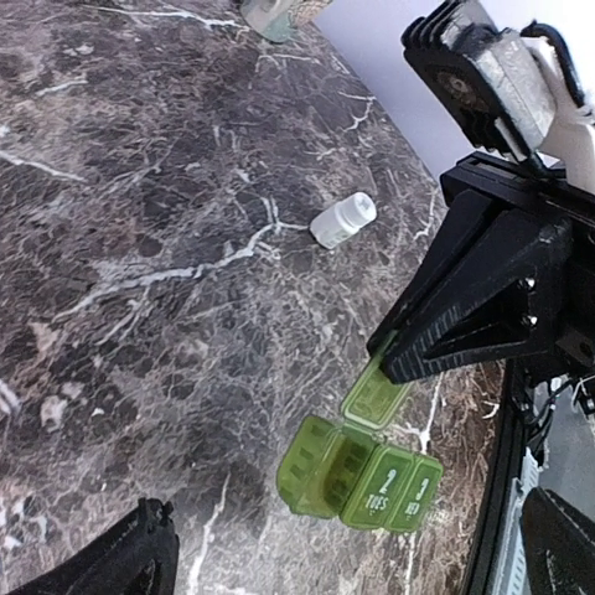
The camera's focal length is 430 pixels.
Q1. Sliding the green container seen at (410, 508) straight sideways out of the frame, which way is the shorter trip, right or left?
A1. Right

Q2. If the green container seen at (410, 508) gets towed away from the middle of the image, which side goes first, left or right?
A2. Right

